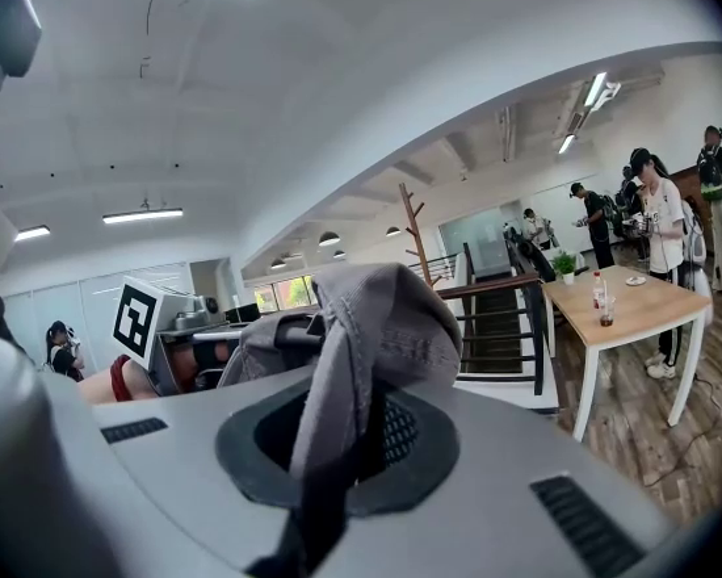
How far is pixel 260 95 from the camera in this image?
4.806 feet

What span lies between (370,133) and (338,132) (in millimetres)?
396

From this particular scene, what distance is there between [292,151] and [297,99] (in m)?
0.663

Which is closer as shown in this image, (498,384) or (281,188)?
(498,384)

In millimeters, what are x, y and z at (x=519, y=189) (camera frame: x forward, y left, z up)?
(4425, -4539, 2687)

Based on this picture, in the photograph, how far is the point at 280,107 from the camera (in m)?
1.727

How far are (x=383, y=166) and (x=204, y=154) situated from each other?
8.589ft

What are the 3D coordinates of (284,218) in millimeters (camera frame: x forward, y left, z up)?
(2201, 930, 849)

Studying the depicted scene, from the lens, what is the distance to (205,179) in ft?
7.794

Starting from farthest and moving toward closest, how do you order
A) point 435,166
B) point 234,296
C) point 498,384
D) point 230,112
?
1. point 435,166
2. point 234,296
3. point 230,112
4. point 498,384

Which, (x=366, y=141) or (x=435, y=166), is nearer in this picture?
(x=366, y=141)

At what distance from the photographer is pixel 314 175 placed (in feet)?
5.720

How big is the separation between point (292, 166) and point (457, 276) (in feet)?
14.534

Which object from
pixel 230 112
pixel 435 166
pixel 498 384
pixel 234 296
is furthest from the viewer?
pixel 435 166

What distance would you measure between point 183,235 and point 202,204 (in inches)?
27.17

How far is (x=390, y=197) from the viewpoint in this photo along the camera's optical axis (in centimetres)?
570.4

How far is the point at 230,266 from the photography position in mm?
3335

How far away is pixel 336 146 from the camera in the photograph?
1502 millimetres

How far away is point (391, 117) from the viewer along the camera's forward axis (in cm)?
113.0

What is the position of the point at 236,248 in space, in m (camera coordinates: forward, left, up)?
(3.389, 2.418, 0.756)

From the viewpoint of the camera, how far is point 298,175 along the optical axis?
189.4 cm

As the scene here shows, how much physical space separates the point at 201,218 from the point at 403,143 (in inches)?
143.66

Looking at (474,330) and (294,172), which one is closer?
(294,172)
